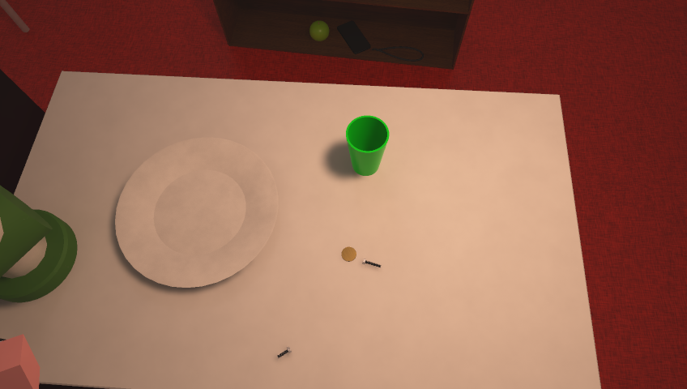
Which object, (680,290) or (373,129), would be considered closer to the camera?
(373,129)

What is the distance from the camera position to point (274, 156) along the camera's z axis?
81.5 centimetres

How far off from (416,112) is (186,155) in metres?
0.404

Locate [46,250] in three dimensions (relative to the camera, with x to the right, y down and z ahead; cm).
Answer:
(-44.6, 8.4, 71.4)

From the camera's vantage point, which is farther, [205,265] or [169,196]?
[169,196]

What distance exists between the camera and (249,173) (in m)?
0.789

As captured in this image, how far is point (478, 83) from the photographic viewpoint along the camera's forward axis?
1820 millimetres

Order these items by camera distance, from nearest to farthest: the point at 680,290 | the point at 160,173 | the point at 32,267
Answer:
1. the point at 32,267
2. the point at 160,173
3. the point at 680,290

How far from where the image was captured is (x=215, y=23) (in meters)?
1.964

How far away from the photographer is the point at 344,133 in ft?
2.730

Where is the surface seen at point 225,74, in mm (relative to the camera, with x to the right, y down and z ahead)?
(-459, -466, 1855)

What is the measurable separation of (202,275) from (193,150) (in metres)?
0.220

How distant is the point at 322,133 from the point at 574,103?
4.347 ft

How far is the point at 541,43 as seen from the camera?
189.7 cm

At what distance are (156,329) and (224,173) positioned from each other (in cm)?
26.5

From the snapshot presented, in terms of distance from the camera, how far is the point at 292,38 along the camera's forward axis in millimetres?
1917

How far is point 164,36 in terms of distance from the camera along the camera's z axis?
76.36 inches
